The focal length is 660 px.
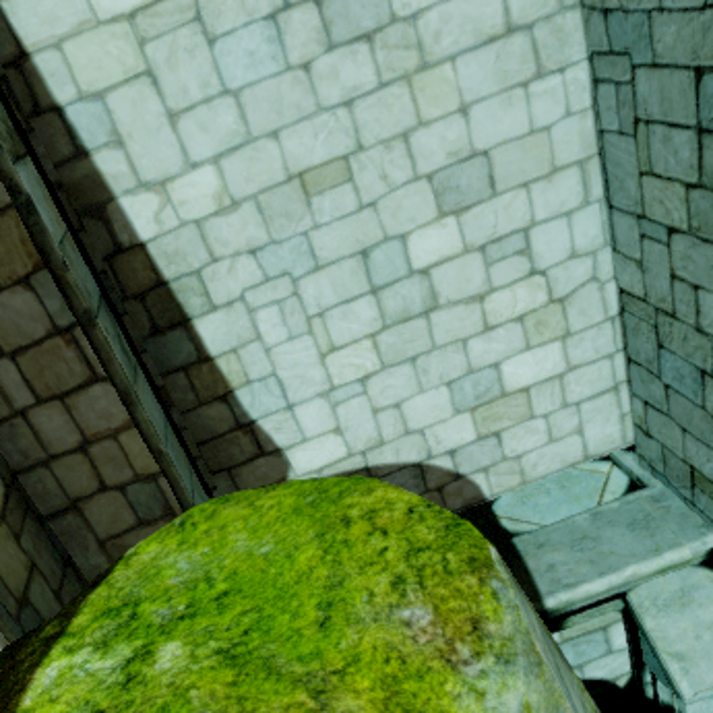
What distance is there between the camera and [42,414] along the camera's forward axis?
398 cm

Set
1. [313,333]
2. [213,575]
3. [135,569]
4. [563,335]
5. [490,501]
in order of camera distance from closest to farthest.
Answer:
1. [213,575]
2. [135,569]
3. [313,333]
4. [563,335]
5. [490,501]

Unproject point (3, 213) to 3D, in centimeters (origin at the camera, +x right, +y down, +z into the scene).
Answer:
(-198, -80, 343)

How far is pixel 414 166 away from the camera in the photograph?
471cm

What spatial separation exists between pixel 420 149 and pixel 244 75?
4.27 ft

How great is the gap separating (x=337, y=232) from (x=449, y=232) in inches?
32.8

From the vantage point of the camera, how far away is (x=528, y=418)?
5913 millimetres

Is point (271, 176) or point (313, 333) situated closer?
point (271, 176)

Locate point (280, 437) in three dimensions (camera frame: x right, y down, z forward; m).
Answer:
(-0.65, 0.65, 5.35)

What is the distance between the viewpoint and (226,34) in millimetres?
4023

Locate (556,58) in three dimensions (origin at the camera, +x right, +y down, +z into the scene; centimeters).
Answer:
(129, -198, 468)

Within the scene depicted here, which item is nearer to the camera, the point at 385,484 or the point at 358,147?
the point at 385,484

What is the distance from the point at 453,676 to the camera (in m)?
1.92

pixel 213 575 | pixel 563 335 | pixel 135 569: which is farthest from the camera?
pixel 563 335

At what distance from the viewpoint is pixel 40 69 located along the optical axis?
3.79m

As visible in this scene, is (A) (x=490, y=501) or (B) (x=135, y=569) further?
(A) (x=490, y=501)

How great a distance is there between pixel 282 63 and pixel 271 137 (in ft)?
1.49

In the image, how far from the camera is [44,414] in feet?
13.1

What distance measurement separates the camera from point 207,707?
1.74m

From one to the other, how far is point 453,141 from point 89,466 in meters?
3.33

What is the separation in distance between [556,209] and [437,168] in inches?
39.4

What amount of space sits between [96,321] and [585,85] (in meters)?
3.64

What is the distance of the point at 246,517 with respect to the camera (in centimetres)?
273
